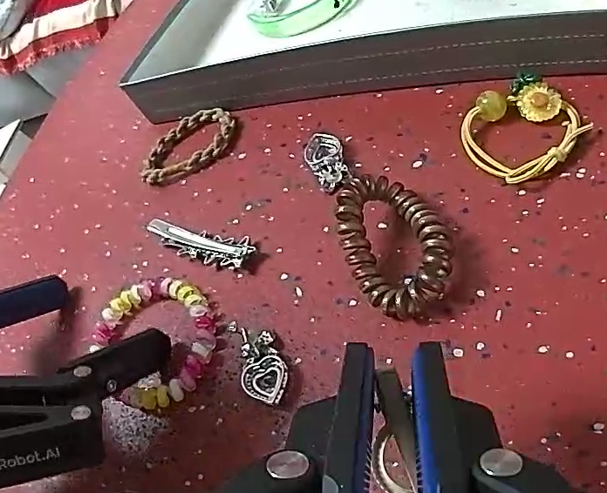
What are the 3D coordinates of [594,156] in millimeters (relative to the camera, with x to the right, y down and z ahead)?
(116, -36, 192)

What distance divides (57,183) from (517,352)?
33.0cm

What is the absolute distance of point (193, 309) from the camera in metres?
0.233

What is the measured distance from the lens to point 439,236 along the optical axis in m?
0.187

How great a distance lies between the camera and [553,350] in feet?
0.525

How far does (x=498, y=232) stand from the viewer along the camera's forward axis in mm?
193

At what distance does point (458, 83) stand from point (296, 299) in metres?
0.131

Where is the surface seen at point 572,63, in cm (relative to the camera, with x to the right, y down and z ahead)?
(12.1, -8.4, 21.2)

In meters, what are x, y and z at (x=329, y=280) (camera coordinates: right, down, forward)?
(0.010, 0.013, 0.215)

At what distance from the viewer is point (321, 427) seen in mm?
90

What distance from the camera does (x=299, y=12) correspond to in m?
0.323

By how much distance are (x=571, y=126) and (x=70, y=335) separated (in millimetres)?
264

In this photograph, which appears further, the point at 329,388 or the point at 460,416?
the point at 329,388

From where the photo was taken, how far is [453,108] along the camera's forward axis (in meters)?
0.239

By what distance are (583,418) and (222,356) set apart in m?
0.139

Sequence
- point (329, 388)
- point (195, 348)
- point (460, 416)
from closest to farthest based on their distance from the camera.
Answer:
point (460, 416) < point (329, 388) < point (195, 348)

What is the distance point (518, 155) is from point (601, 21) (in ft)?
0.235

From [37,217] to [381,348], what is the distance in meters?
0.279

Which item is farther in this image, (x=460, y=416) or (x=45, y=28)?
(x=45, y=28)

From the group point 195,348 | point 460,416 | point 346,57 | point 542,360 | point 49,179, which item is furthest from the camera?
point 49,179

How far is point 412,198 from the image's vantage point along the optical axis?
0.207m

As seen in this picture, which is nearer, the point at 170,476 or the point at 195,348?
the point at 170,476

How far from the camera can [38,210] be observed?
35.7 centimetres
